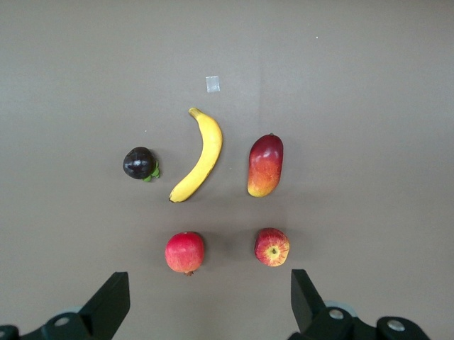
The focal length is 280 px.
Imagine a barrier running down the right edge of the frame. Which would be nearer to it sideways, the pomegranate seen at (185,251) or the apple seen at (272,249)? the apple
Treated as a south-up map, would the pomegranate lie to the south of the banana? no
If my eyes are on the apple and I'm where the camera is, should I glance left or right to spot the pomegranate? left
